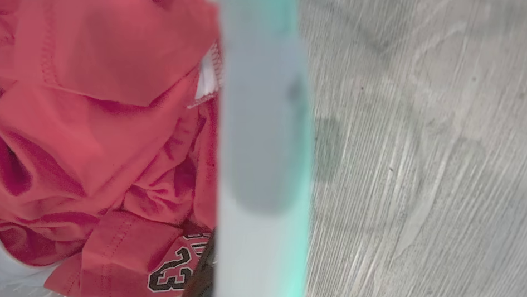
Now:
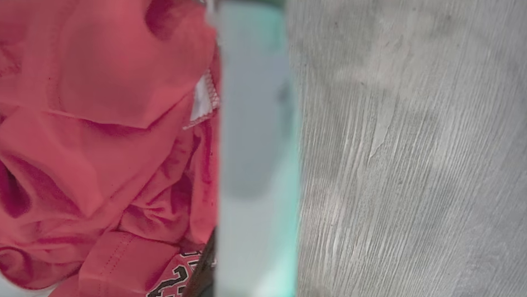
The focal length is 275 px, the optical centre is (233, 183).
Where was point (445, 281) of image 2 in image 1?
out of view
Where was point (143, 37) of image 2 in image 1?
moved
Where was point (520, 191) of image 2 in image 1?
out of view
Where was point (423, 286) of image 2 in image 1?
out of view
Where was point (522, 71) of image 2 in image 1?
out of view
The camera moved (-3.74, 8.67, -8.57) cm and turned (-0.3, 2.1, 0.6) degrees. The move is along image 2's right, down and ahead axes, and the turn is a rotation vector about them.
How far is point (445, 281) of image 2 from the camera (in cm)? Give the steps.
Same point in image 1: out of view, so can't triangulate
Depth by eye ~ 31.8 cm
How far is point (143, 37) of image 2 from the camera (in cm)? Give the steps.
Same point in image 1: it moved, so can't triangulate
Depth by eye ~ 10.2 cm
